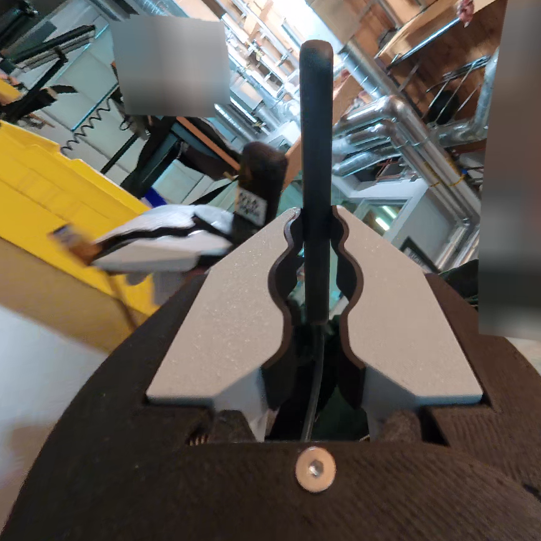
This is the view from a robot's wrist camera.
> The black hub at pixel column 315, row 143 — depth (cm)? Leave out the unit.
11.3
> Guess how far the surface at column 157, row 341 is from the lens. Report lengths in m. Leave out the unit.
0.081
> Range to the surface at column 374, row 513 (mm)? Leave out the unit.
47
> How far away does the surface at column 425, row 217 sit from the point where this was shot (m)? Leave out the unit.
3.350
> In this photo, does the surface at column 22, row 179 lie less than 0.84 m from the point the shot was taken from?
Yes.
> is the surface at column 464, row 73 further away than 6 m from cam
No.
